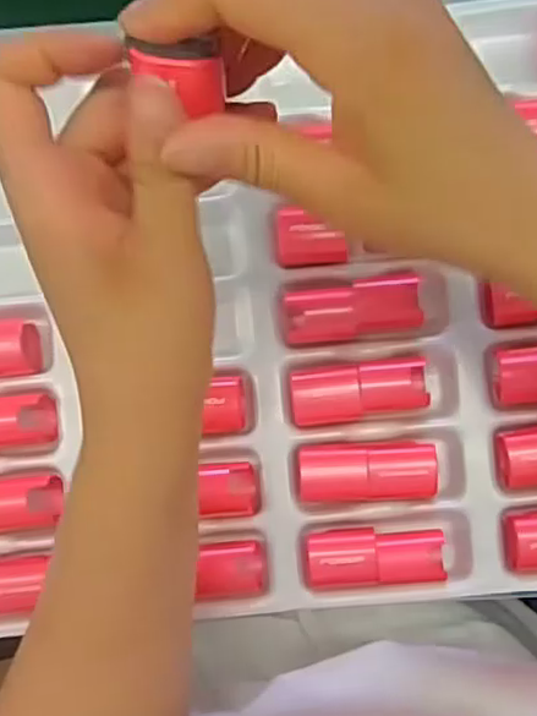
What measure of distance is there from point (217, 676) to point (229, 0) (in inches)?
13.40

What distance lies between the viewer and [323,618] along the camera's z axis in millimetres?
423

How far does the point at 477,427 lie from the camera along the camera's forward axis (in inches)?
15.62

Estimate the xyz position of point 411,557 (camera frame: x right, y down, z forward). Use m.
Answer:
(0.075, 0.105, 0.386)

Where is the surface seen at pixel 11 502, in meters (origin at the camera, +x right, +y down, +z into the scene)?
(-0.134, 0.078, 0.411)

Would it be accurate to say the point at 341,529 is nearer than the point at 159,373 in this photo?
No

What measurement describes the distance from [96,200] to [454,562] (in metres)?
0.264

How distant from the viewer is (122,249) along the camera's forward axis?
0.257 m

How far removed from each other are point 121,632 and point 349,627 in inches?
6.75

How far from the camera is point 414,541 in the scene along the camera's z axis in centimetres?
38.7

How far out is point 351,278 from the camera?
40.3cm

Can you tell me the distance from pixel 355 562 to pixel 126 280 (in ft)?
0.672

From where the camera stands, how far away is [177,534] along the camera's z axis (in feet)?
0.997

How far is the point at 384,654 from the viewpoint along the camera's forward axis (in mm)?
333

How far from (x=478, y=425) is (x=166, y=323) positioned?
0.673 ft

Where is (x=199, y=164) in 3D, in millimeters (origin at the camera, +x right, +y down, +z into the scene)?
(-20, -59, 246)

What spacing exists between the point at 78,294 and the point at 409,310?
0.197 meters

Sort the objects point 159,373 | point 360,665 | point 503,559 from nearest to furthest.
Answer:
1. point 159,373
2. point 360,665
3. point 503,559

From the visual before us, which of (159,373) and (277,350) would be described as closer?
(159,373)

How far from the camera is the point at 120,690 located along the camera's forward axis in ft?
0.960

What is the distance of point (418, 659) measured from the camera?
0.319 m

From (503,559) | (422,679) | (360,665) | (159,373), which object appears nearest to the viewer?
(159,373)

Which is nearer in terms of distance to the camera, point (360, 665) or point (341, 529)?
point (360, 665)
